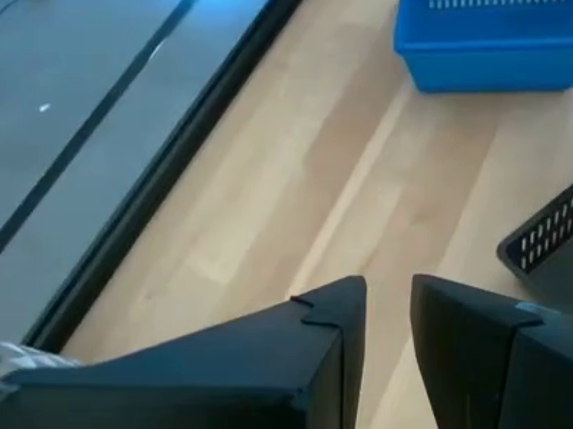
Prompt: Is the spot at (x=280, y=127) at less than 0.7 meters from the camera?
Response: yes

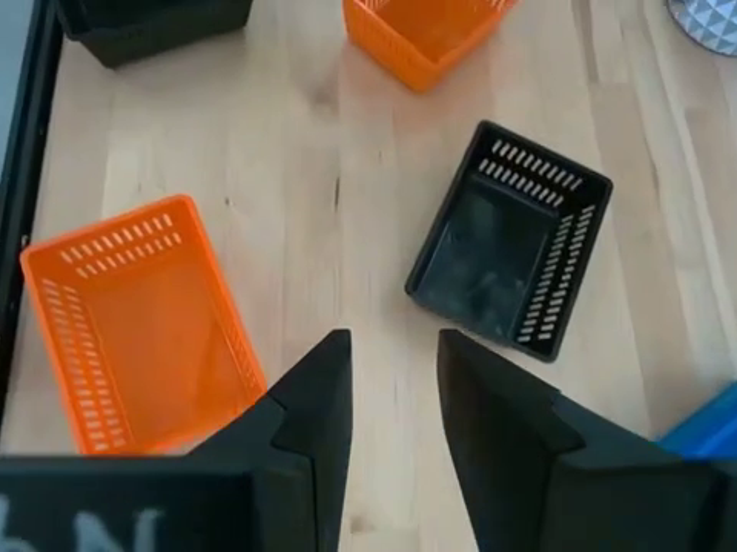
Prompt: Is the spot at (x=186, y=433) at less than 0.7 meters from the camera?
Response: yes

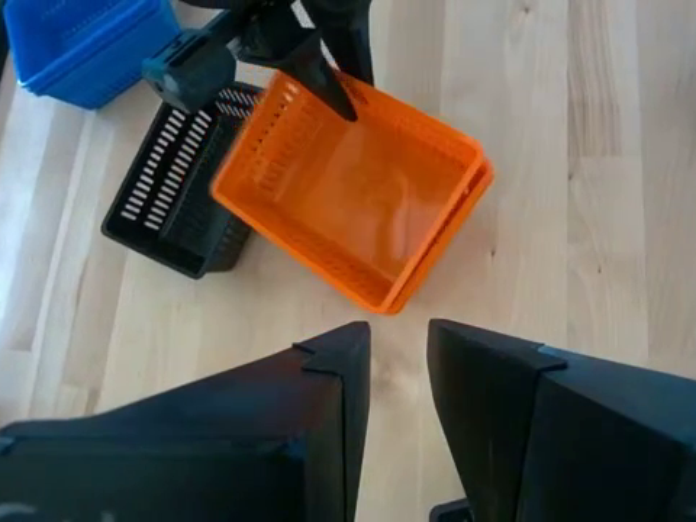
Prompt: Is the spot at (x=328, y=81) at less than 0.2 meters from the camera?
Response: no

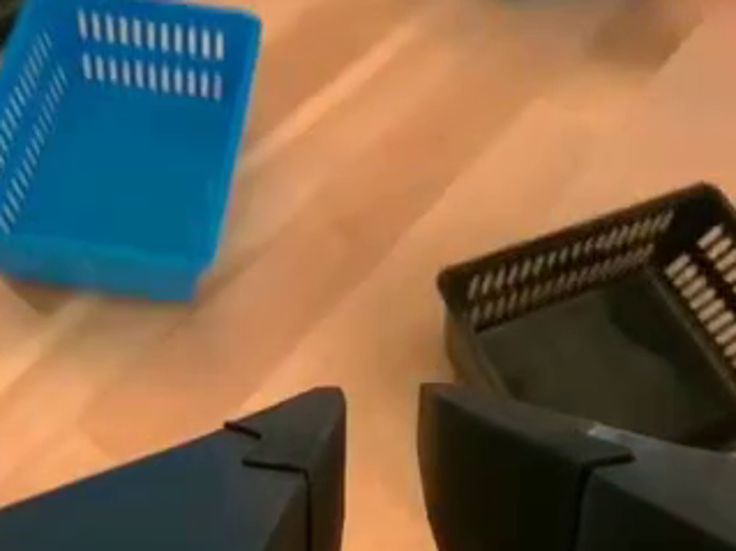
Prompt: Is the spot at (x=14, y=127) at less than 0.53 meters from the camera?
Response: yes

